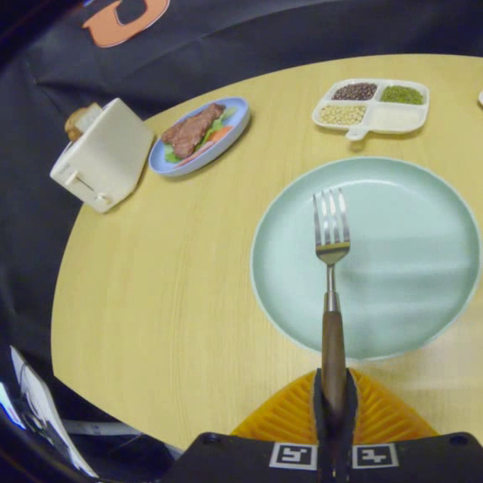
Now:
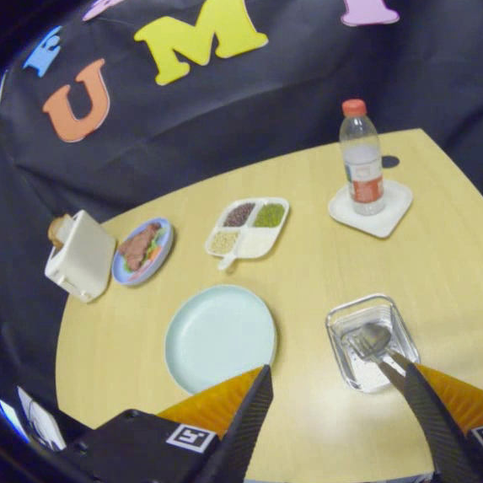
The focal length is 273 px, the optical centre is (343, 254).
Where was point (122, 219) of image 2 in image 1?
[166, 114]
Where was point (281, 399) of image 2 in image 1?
[478, 333]
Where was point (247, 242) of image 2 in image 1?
[379, 117]
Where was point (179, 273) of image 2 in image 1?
[266, 153]
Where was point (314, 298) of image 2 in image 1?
out of view
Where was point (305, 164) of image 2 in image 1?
[419, 65]
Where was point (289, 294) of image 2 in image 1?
[464, 180]
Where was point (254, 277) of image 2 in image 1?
[402, 157]
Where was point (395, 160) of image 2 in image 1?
out of view
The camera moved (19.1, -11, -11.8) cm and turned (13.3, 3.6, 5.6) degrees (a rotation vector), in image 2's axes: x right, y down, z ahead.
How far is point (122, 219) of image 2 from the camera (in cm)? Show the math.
Match in image 1: (166, 114)
Lens distortion: too large to triangulate
Depth by eye ≈ 67.5 cm
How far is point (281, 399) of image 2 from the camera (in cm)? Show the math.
Match in image 1: (478, 333)
Lens distortion: too large to triangulate
Depth by eye ≈ 30.1 cm
